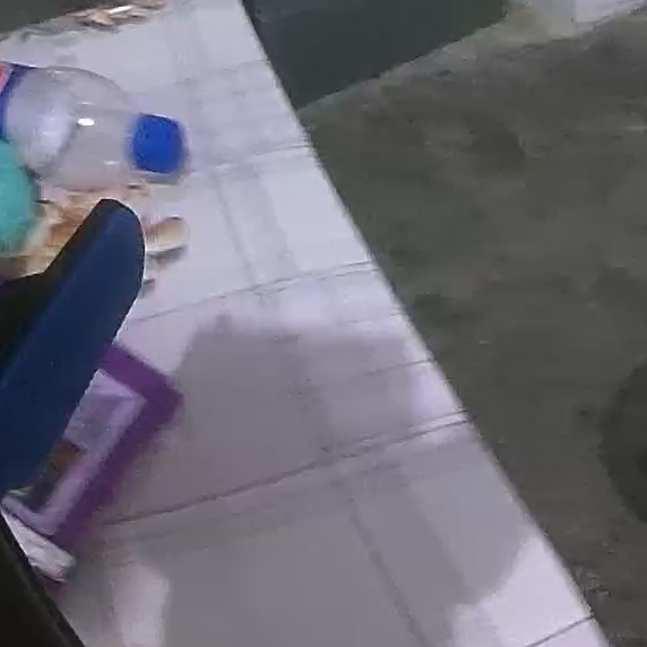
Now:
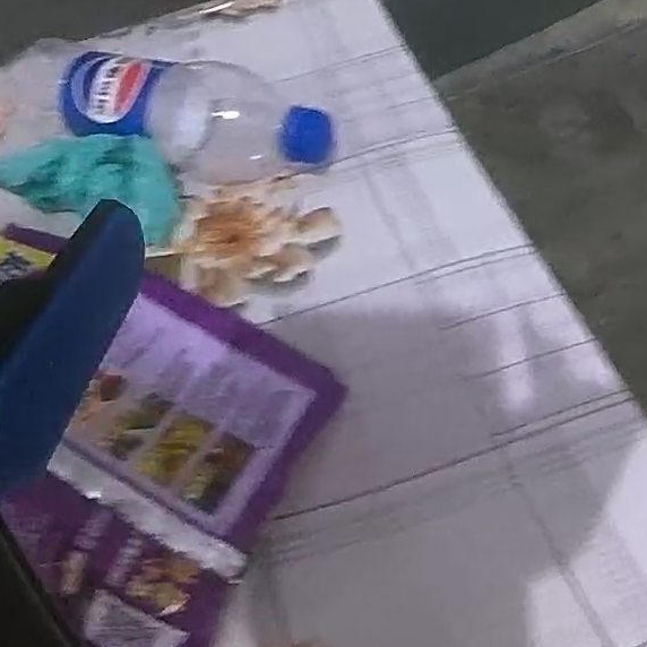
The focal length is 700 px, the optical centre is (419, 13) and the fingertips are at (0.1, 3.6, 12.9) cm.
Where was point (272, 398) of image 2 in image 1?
[102, 402]
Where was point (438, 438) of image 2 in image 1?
[268, 450]
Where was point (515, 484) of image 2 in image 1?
[345, 500]
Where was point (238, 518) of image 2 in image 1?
[64, 519]
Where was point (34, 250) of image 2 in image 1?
out of view
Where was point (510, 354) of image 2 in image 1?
[344, 370]
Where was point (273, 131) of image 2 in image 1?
[125, 139]
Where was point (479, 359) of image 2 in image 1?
[312, 373]
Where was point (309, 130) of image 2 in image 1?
[160, 139]
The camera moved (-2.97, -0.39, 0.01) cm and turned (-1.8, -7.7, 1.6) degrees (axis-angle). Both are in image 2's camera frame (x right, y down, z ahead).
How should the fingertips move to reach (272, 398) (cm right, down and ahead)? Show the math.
Match in image 1: (102, 402)
Lens distortion: too large to triangulate
Depth by eye ~ 23.4 cm
Right of the camera ~ -5.6 cm
Down from the camera ~ 14.8 cm
Offset = (right, down, depth) - fingertips = (-5.6, 14.8, 23.4) - (0.1, 3.6, 12.9) = (-5.7, 11.2, 10.5) cm
Between the fingers? no
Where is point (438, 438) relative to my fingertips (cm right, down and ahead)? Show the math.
Match in image 1: (268, 450)
Lens distortion: too large to triangulate
Depth by eye ~ 23.9 cm
Right of the camera ~ 0.8 cm
Down from the camera ~ 16.8 cm
Offset = (right, down, depth) - fingertips = (0.8, 16.8, 23.9) - (0.1, 3.6, 12.9) = (0.7, 13.2, 11.0) cm
Between the fingers? no
